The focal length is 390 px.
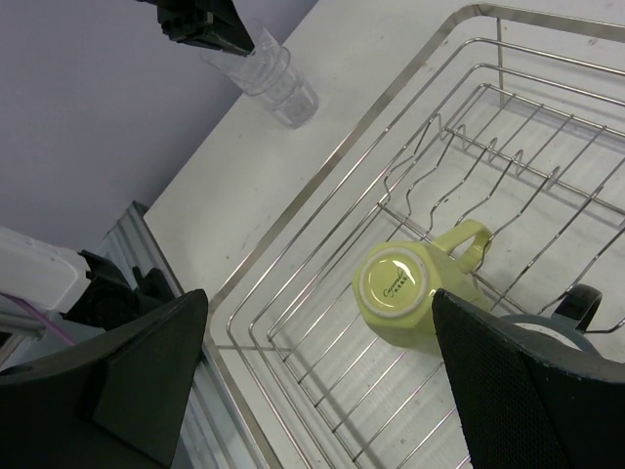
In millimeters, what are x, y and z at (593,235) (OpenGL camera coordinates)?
(233, 4, -323)

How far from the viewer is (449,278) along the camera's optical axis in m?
0.245

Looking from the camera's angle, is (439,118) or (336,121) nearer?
(439,118)

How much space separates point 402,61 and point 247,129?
272 mm

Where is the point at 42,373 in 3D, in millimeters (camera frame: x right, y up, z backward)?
(-53, -25, -72)

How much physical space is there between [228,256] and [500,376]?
1.607ft

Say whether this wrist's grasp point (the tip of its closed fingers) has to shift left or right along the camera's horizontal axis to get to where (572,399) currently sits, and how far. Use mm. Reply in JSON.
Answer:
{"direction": "right", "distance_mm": 45}

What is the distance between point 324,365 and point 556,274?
0.779 feet

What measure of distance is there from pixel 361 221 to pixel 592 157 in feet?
0.760

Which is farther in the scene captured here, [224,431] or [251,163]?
[251,163]

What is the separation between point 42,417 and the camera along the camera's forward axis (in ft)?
0.206

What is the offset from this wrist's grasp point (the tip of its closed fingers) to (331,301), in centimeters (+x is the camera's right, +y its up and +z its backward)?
(1.4, -5.0, -28.4)

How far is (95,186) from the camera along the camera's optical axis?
683 mm

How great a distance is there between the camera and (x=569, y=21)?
0.299 meters

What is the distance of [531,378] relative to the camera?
79mm

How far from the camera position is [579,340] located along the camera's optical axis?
204mm

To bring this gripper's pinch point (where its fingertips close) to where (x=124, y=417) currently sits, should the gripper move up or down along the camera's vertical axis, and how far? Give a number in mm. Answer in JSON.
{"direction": "down", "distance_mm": 23}

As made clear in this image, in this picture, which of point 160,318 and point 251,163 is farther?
point 251,163

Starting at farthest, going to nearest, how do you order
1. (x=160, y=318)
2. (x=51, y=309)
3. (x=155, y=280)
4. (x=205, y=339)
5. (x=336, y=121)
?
(x=155, y=280)
(x=336, y=121)
(x=51, y=309)
(x=205, y=339)
(x=160, y=318)

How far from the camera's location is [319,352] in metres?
0.416

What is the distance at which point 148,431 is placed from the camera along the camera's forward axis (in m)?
0.100

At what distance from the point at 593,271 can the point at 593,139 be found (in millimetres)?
126

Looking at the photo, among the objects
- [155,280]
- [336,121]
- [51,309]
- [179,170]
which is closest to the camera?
[51,309]

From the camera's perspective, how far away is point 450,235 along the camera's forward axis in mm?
276

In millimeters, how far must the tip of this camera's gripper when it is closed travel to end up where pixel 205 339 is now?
248

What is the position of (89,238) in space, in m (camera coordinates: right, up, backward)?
(-0.444, 0.003, -0.732)

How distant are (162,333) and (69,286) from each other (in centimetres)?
38.7
